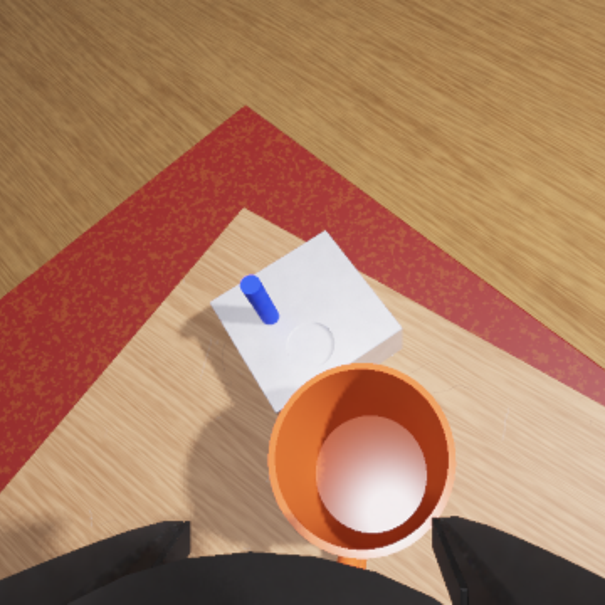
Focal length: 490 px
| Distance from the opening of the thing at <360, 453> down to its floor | 8.6 cm |
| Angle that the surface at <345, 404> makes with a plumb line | 4 degrees |
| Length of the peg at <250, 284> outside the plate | 4.4 cm |
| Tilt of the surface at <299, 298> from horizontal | 0 degrees |
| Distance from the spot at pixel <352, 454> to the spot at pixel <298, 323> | 8.4 cm |
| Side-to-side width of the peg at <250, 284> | 1.1 cm |
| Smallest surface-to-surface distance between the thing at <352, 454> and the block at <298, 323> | 1.2 cm |
